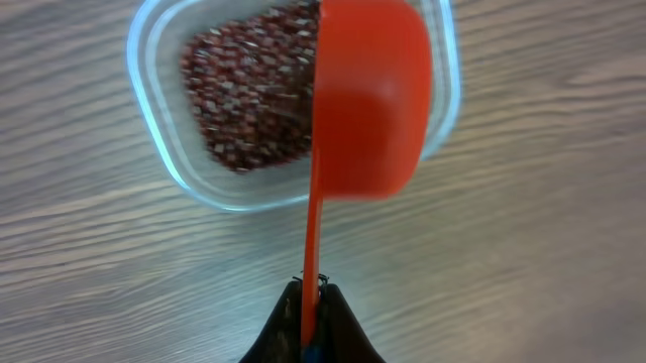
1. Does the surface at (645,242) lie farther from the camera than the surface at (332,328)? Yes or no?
Yes.
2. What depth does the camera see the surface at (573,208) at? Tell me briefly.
11.6 inches.
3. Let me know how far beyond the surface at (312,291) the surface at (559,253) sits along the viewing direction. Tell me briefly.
That's about 9.0 inches.
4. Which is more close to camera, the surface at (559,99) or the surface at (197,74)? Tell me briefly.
I'd say the surface at (197,74).
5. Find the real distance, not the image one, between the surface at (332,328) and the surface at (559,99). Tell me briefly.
Approximately 11.6 inches.
